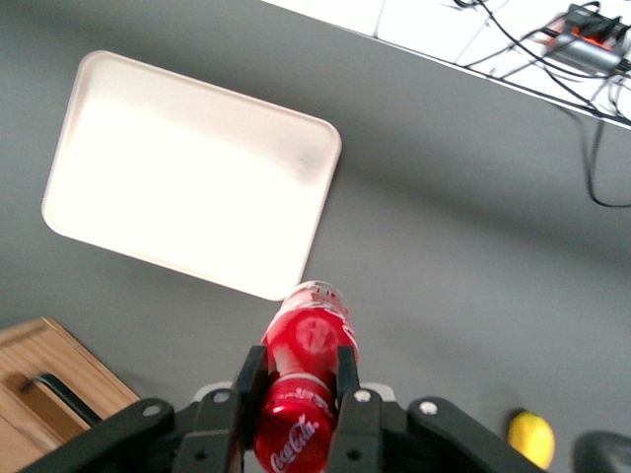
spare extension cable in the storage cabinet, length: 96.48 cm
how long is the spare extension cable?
The spare extension cable is 96.48 cm long.

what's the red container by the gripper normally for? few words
holding a soft drink

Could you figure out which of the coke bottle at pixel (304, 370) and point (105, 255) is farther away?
Point (105, 255) is further.

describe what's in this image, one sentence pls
A black gripper is at a red Coca-Cola container on a grey surface, with a pale rectangular tray, a wooden item with a black handle, a yellow rounded object and some black cables around it.

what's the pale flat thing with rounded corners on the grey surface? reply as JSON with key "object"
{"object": "tray"}

